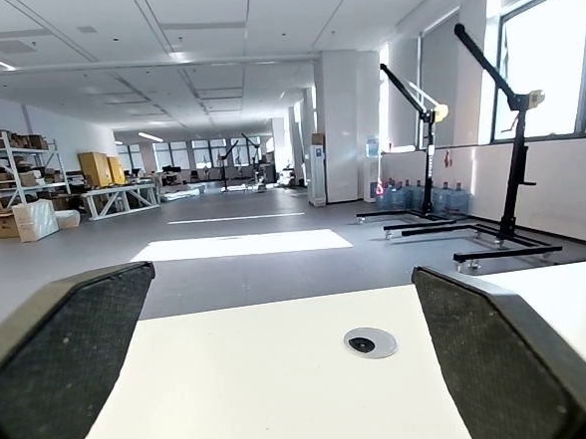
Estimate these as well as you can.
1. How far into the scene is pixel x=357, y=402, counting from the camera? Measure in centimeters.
Roughly 25.3 centimeters.
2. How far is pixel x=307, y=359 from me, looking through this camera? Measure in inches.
Roughly 12.4 inches.
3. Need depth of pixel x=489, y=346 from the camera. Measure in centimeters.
Roughly 6.1 centimeters.
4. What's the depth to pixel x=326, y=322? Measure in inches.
Roughly 15.2 inches.
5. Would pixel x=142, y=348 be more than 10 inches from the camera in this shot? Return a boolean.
True
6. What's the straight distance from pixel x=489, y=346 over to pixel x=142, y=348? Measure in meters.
Roughly 0.394 meters.
